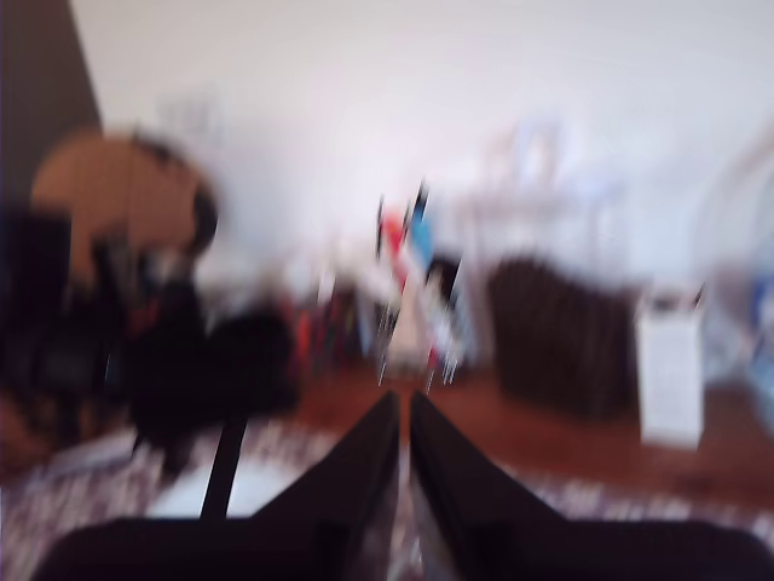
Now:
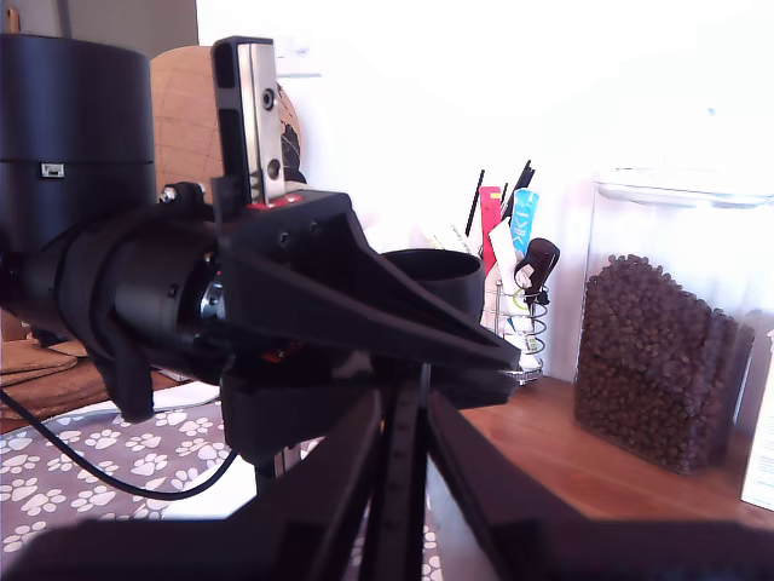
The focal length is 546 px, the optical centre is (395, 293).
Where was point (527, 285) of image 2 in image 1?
[439, 292]
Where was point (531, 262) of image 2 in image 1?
[439, 271]
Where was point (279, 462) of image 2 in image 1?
moved
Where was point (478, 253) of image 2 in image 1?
[396, 267]
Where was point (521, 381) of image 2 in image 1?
[455, 374]
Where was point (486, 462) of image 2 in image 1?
on the gripper
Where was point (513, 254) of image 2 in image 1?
[424, 264]
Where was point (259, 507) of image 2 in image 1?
on the gripper
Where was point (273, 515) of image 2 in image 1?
on the gripper
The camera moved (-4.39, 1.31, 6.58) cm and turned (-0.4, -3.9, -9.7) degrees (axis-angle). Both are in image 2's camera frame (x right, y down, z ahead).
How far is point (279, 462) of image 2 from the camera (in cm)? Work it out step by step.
In image 1: it moved, so can't triangulate
Estimated depth ≈ 18.8 cm
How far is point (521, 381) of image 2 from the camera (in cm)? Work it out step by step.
In image 1: (455, 374)
Lens distortion: small
Corrected for the turn = (455, 374) rotated by (0.4, 3.9, 9.7) degrees = (478, 383)
Disparity in x = 478 - 521 = -43 px
Pixels from centre = 478 - 395 = 83 px
Depth = (focal length × move right - pixels from centre × move ahead) / disparity = (546 × (-4.39) - 83 × 6.58) / (-43) = (-2396.94 - 546.14) / (-43) = -2943.08 / (-43) = 68.4 cm
